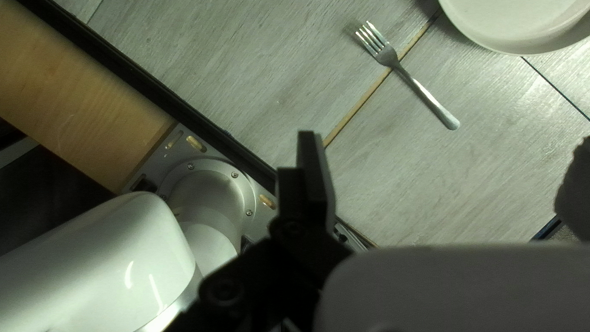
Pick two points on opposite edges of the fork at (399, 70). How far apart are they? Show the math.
True size ~ 17.4 cm
Edges: (361, 27), (452, 130)
Apparent size = sqrt((452 - 361)**2 + (130 - 27)**2) = 137 px
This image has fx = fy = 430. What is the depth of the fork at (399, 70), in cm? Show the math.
Depth = focal length * true size / apparent size = 430 * 17.4 / 137 = 54.6 cm
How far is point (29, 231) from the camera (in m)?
0.73
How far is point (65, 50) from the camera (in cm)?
50.6
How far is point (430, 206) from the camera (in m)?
0.57
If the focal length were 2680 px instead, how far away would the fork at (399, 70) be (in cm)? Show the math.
Depth = focal length * true size / apparent size = 2680 * 17.4 / 137 = 340.4 cm
